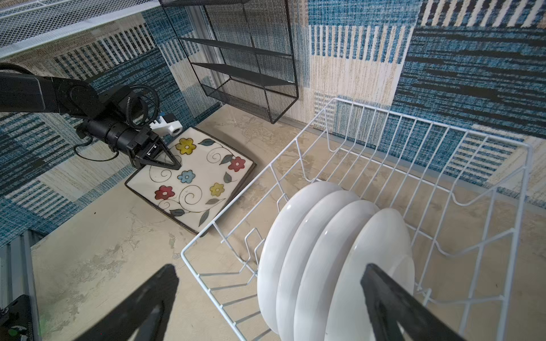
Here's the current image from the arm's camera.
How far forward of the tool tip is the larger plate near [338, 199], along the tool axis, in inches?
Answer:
4.8
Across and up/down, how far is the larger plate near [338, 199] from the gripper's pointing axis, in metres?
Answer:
0.082 right and 0.044 down
